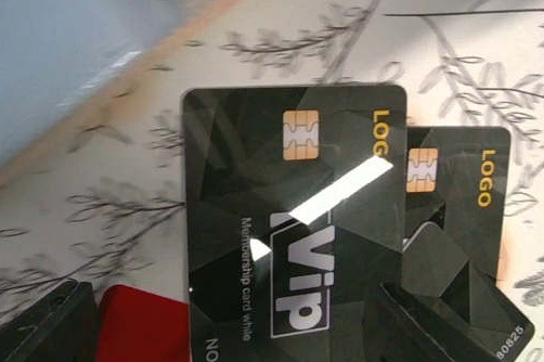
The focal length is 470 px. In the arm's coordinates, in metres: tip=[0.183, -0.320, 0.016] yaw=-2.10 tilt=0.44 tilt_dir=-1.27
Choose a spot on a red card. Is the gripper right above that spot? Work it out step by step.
Red card: at (146, 347)
Going straight down, the gripper lands at: (218, 288)
Offset right in the image ≈ -0.017 m
Offset up in the image ≈ -0.011 m
Image right, in the arm's axes = (cos(yaw), sin(yaw)) = (cos(-2.10), sin(-2.10)) = (-0.505, -0.863)
Image up, in the arm's axes = (-sin(yaw), cos(yaw)) = (0.863, -0.505)
Move = offset right * image right + offset up * image up = -0.017 * (-0.505, -0.863) + (-0.011) * (0.863, -0.505) = (-0.001, 0.020) m
Goal = tip + move = (0.183, -0.320) + (-0.001, 0.020) = (0.182, -0.300) m
Length of the move = sqrt((-0.001)^2 + 0.020^2) = 0.02002 m
Lined up (within 0.02 m)? 0.02002 >= 0.02, so no
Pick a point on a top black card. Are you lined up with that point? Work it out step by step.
Top black card: at (293, 238)
Going straight down, the gripper lands at: (218, 288)
Offset right in the image ≈ 0.018 m
Offset up in the image ≈ 0.009 m
Image right, in the arm's axes = (cos(yaw), sin(yaw)) = (cos(-2.10), sin(-2.10)) = (-0.505, -0.863)
Image up, in the arm's axes = (-sin(yaw), cos(yaw)) = (0.863, -0.505)
Move = offset right * image right + offset up * image up = 0.018 * (-0.505, -0.863) + 0.009 * (0.863, -0.505) = (-0.001, -0.020) m
Goal = tip + move = (0.183, -0.320) + (-0.001, -0.020) = (0.182, -0.340) m
Length of the move = sqrt((-0.001)^2 + (-0.020)^2) = 0.02002 m
Lined up (within 0.02 m)? 0.02002 >= 0.02, so no
